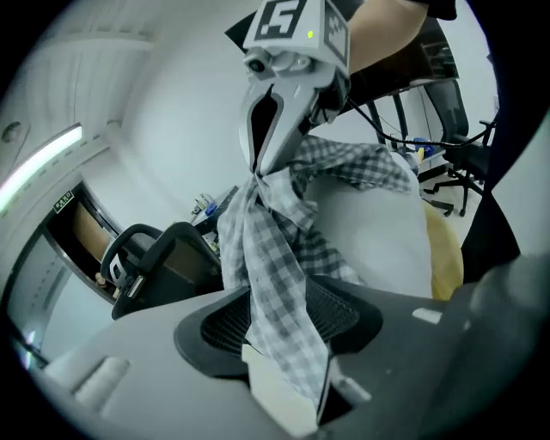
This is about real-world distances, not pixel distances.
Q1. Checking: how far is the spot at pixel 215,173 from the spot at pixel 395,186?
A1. approx. 151.3 centimetres

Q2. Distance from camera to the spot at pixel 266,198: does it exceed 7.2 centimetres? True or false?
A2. true

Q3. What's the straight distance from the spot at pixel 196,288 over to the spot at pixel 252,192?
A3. approx. 58.2 centimetres

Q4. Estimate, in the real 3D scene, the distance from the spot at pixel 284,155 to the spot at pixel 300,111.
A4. approx. 4.6 centimetres

